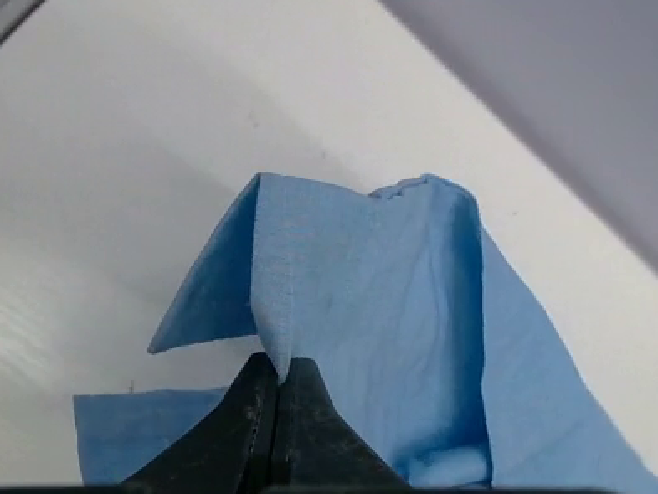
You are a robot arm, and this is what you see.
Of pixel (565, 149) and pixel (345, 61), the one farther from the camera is pixel (565, 149).
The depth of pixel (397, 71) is 42 centimeters.
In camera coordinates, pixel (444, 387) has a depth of 35 centimeters.
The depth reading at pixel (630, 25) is 38 centimeters.
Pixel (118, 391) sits 30 centimeters from the camera.
